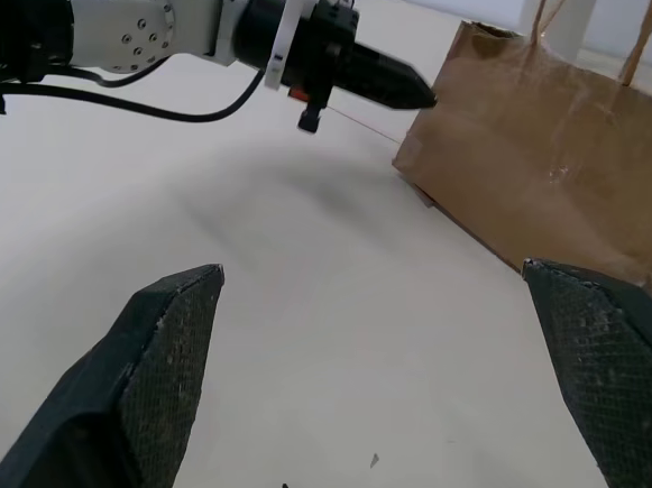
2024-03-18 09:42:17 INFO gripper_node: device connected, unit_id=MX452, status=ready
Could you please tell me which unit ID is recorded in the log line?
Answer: The unit ID is MX452
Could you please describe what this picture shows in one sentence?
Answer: Two dark gripper fingers frame a pale surface, with another robot arm reaching in from the upper left and a brown paper bag with cord-like handles at the upper right.
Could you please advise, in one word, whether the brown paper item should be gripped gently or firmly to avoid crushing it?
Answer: Gently
Pixel (603, 140) and pixel (442, 129): which of them is farther from the lens? Answer in a sentence.
Answer: Pixel (442, 129) is farther.
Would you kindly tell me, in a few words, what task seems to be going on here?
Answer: Possibly robot arms handling a paper bag
